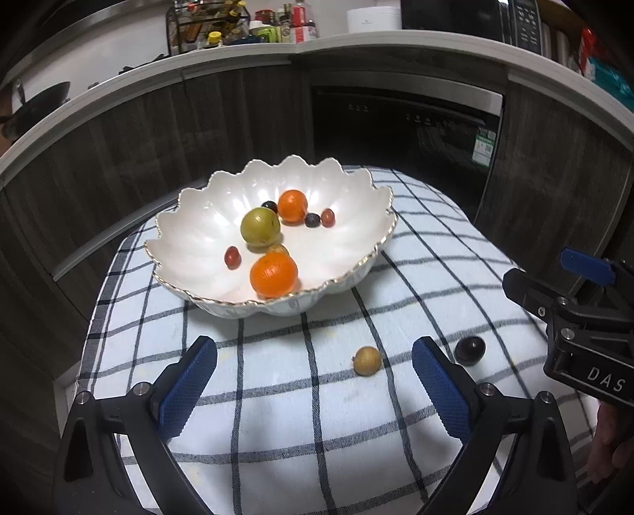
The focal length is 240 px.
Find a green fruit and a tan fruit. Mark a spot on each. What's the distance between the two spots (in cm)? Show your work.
Green fruit: pixel (260, 226), depth ≈ 27.0 cm
Tan fruit: pixel (367, 361), depth ≈ 17.4 cm
Offset in the image plane ≈ 15.7 cm
Depth offset = 27.0 − 17.4 = 9.6 cm
Distance = √(offset in the image plane² + depth offset²) = √(15.7² + 9.6²) = 18.4 cm
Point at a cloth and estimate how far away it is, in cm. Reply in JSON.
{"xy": [278, 435], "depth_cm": 14.9}
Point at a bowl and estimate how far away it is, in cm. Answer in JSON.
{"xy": [190, 221], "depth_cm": 29.9}
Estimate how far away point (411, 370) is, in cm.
18.0
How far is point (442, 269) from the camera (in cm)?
25.8
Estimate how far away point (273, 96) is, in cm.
63.0
